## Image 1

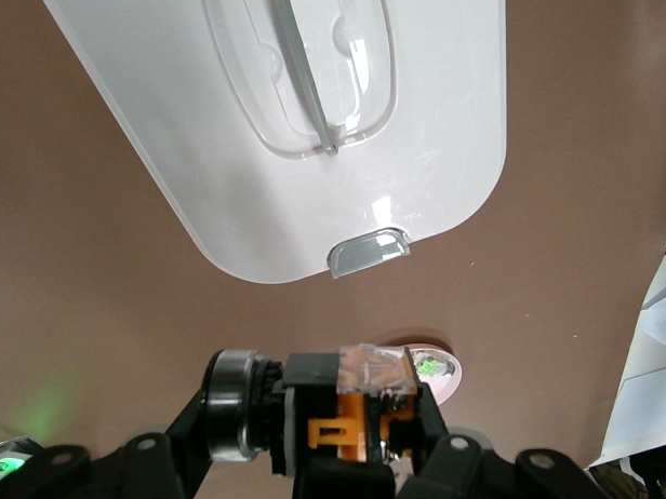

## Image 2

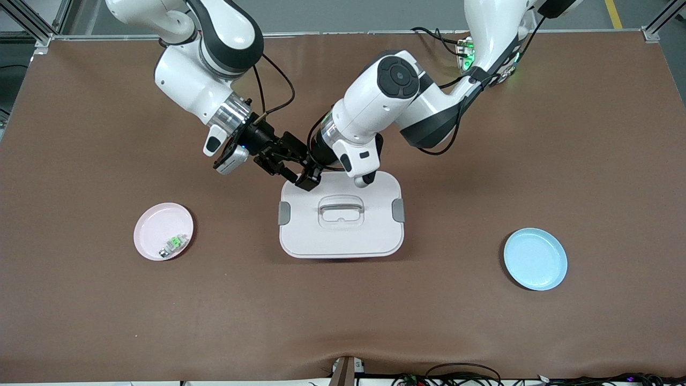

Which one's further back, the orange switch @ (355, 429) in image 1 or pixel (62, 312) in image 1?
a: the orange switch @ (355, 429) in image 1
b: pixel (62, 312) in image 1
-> b
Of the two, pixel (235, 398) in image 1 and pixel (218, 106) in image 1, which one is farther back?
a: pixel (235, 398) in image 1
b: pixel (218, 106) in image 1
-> b
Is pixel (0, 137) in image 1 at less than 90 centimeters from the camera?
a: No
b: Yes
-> b
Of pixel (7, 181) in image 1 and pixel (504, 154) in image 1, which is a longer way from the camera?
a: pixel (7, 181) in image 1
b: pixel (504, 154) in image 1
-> a
